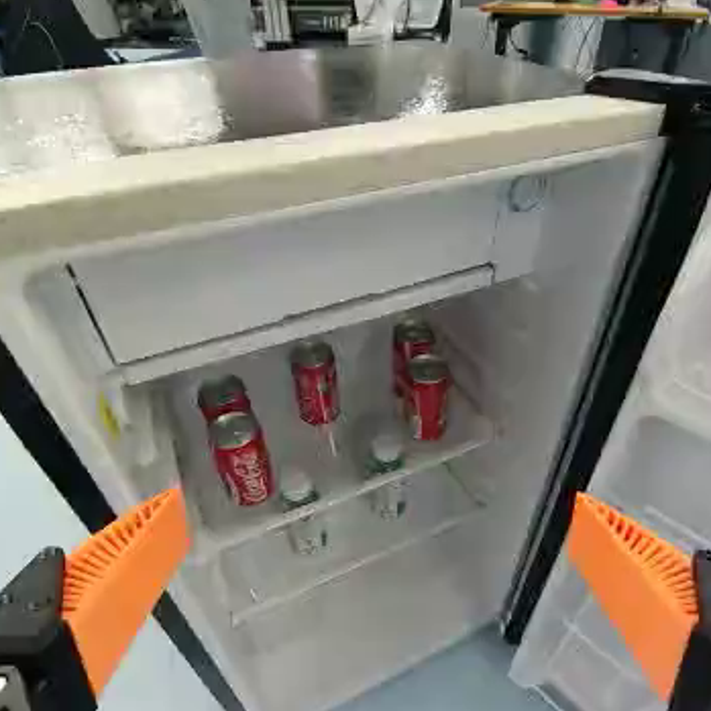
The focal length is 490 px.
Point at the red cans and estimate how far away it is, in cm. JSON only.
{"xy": [241, 459], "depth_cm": 51.5}
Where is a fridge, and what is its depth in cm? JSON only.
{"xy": [284, 188], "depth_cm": 24.8}
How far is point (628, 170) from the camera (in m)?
0.359
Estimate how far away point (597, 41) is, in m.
2.744
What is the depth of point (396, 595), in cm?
87.3
